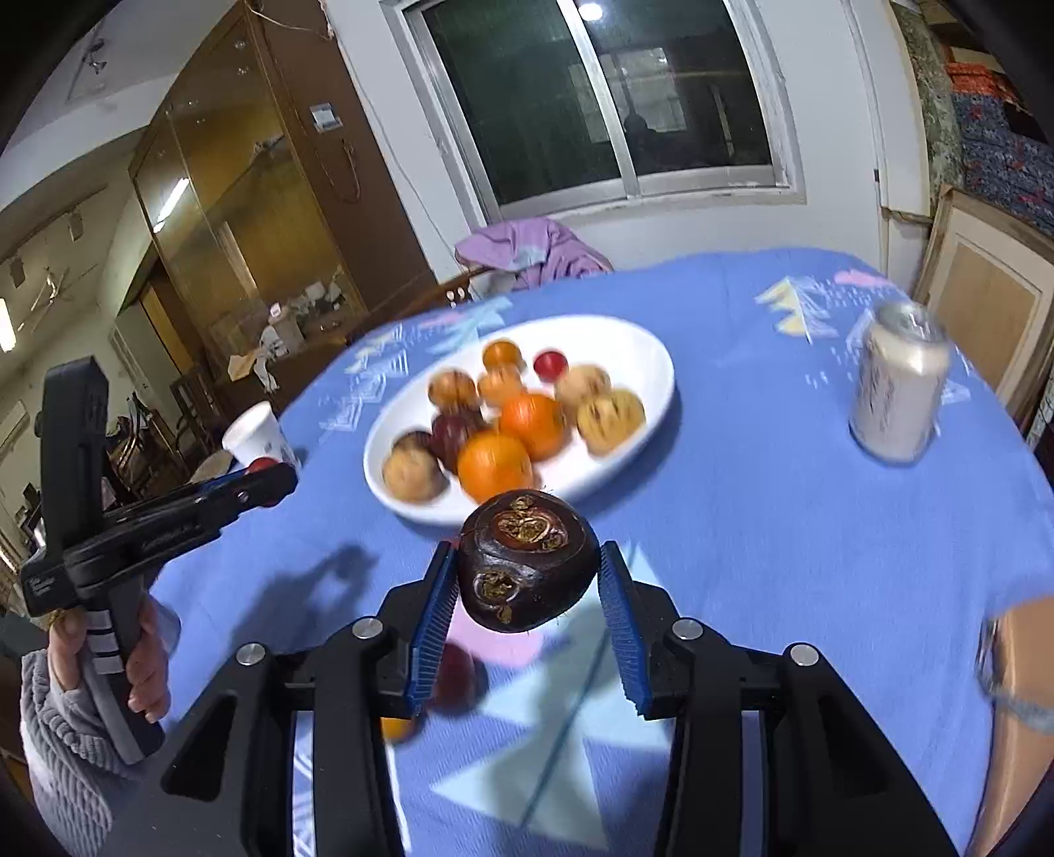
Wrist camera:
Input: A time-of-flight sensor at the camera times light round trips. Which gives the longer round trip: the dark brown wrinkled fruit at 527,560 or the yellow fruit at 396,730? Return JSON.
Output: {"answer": "the yellow fruit"}
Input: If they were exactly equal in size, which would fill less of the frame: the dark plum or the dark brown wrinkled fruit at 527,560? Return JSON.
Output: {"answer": "the dark plum"}
